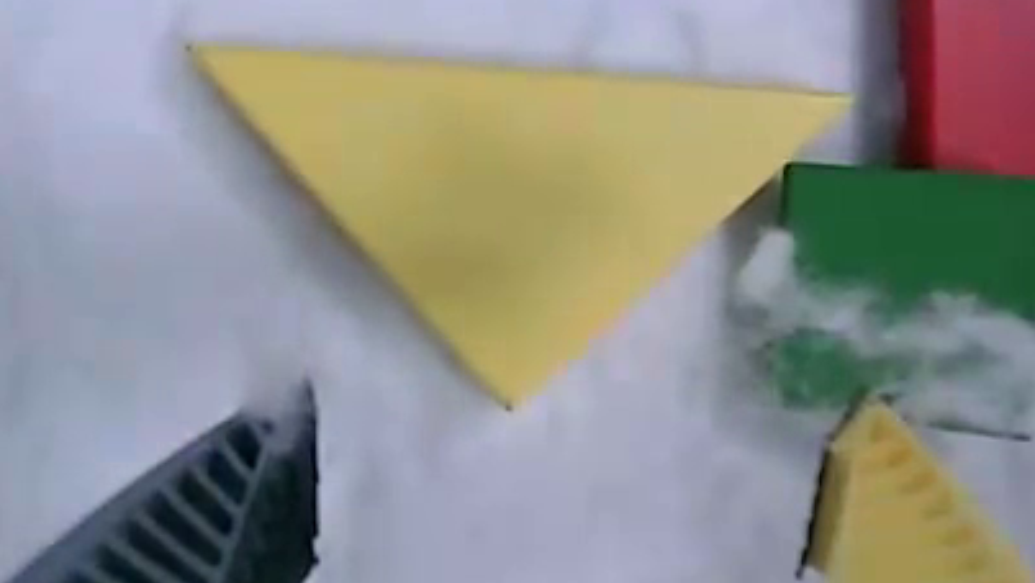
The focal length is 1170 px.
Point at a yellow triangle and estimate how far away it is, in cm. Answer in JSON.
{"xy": [522, 201], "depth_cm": 14.8}
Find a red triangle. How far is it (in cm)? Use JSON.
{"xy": [1018, 88], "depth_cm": 15.5}
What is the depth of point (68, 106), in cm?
15.2
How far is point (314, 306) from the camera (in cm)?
15.5
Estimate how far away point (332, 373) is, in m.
0.155
